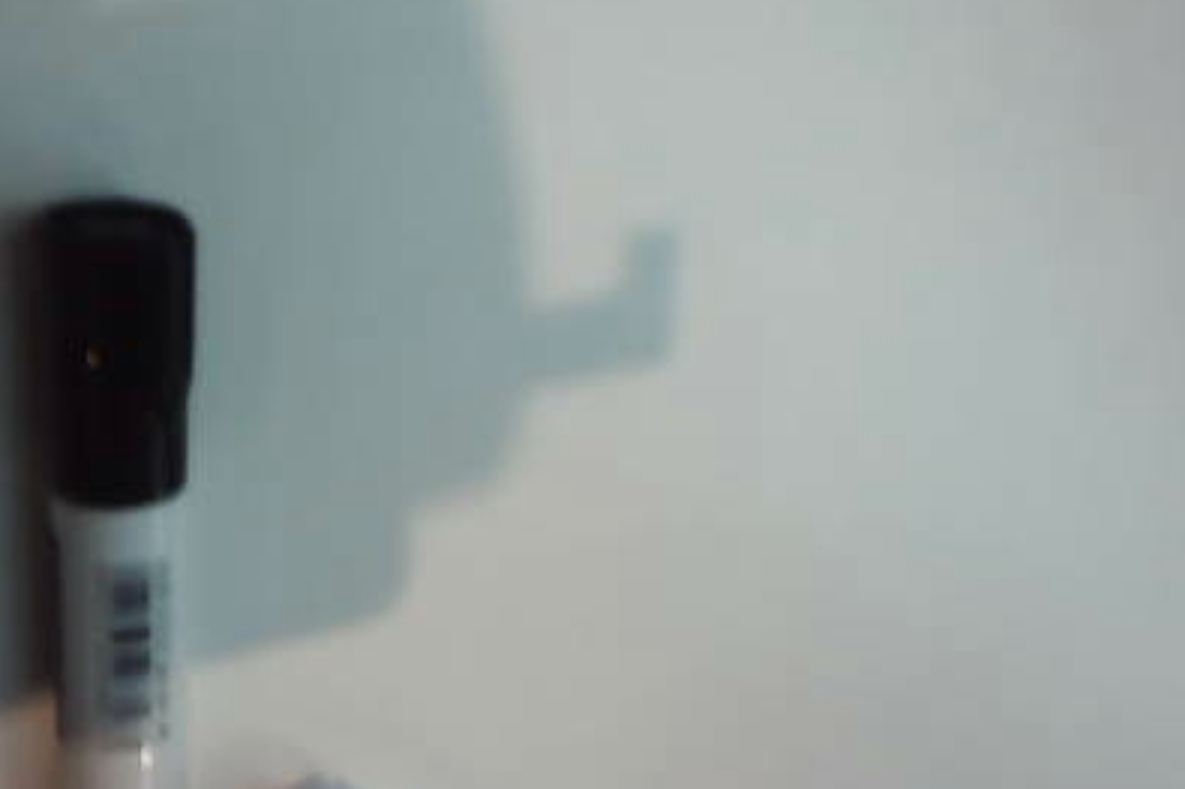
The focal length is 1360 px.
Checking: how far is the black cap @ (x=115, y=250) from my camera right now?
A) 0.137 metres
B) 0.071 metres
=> A
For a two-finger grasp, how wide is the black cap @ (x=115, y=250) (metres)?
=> 0.014 metres
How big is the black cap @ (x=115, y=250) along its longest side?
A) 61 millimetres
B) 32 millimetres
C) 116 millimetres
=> B
